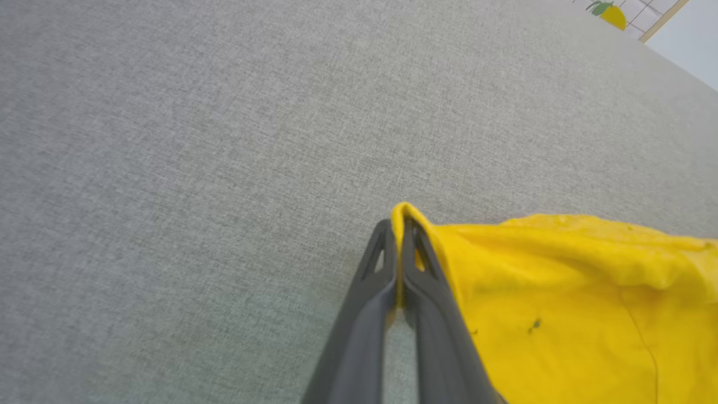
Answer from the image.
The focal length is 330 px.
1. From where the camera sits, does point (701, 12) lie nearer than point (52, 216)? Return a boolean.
False
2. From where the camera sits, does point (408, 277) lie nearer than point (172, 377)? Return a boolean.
True
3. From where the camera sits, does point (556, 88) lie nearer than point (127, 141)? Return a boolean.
False
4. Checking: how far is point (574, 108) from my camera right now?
8.6 inches or so.
